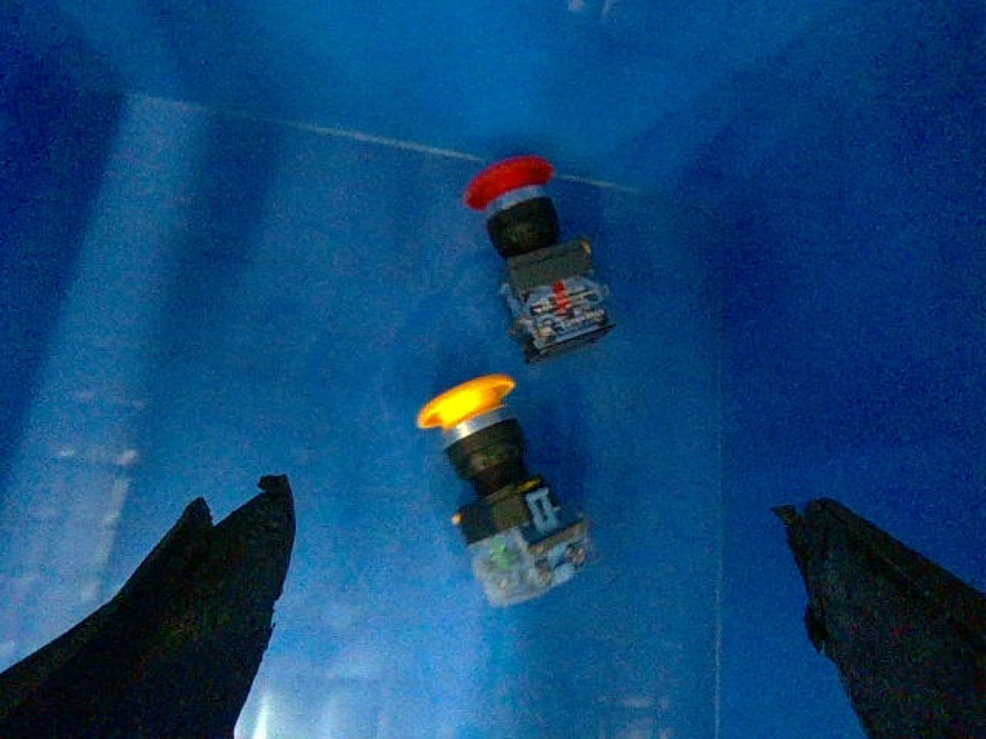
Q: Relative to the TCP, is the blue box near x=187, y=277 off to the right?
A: No
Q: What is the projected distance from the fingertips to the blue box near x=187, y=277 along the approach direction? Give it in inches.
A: 5.9
